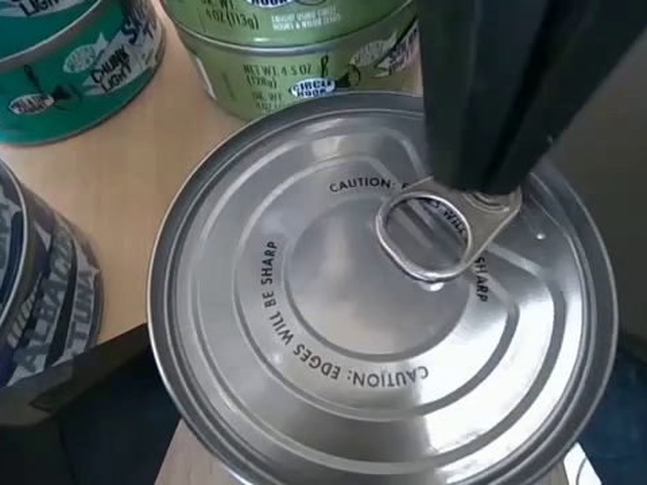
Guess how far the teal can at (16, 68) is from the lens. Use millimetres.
126mm
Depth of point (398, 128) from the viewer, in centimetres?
8.5cm
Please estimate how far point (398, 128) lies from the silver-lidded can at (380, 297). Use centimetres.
3.3cm
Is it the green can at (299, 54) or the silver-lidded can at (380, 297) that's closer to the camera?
The silver-lidded can
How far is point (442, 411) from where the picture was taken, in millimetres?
69mm
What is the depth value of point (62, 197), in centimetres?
14.2cm
